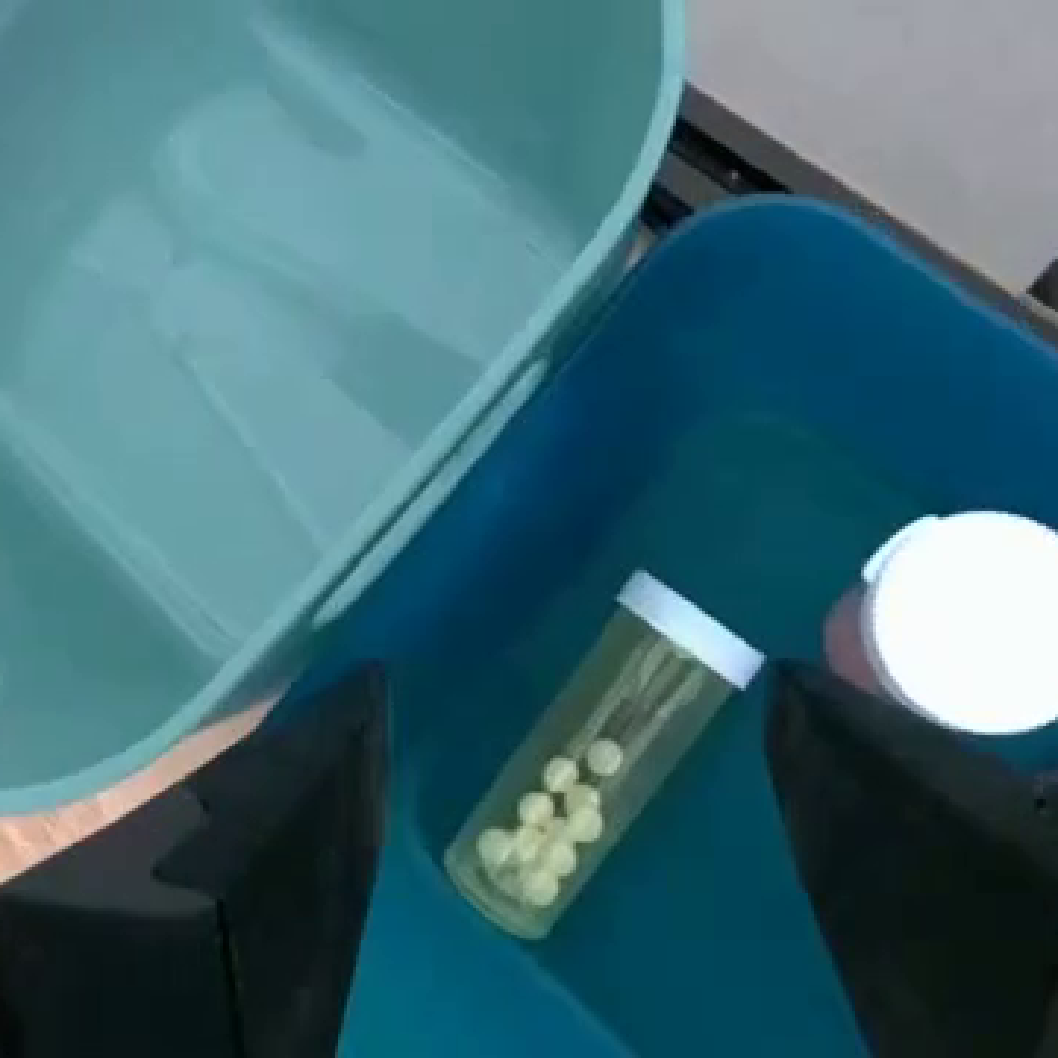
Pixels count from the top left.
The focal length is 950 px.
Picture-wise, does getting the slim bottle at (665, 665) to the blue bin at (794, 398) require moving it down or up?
Up.
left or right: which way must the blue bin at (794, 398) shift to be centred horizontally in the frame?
Left.
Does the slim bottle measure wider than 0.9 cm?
Yes.
